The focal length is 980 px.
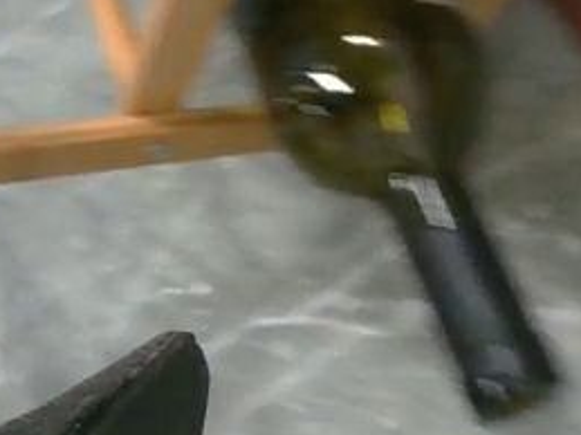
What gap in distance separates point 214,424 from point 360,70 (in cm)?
17.0

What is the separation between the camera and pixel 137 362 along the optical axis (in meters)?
0.133

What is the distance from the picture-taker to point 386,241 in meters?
0.386

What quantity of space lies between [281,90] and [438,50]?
5.1 centimetres

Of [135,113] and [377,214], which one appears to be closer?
[135,113]

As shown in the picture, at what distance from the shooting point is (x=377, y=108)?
291mm

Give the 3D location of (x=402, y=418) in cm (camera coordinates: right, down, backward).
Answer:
(4.3, 7.5, -36.3)

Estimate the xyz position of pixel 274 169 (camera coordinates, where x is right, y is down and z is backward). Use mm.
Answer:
(-5, -20, -418)

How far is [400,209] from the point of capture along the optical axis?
0.948ft

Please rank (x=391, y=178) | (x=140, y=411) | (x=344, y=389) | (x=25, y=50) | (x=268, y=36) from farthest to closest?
(x=25, y=50)
(x=344, y=389)
(x=268, y=36)
(x=391, y=178)
(x=140, y=411)

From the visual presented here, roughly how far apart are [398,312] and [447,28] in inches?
4.98

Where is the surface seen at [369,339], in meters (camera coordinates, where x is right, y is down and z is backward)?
(0.031, 0.047, -0.377)

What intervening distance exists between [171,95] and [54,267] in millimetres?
155

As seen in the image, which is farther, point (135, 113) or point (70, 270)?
point (70, 270)

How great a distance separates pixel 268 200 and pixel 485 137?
9.6cm

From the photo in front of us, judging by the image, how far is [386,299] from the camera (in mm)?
379

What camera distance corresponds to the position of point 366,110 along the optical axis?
0.292 meters

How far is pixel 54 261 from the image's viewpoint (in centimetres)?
45.1

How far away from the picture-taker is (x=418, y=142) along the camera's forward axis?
28.6cm

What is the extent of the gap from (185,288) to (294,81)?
0.467 feet

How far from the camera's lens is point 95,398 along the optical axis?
0.118 meters

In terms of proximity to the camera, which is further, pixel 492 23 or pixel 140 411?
pixel 492 23

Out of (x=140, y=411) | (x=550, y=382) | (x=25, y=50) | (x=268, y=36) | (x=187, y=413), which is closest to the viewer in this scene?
(x=140, y=411)
